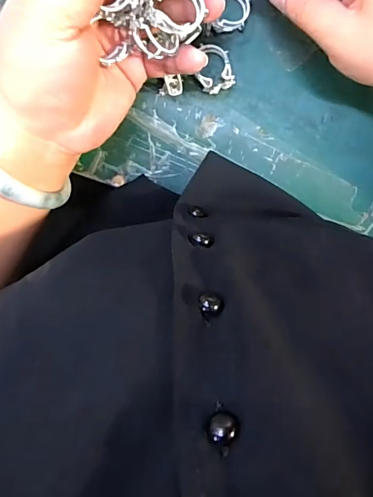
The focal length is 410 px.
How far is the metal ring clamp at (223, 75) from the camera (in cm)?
26.6
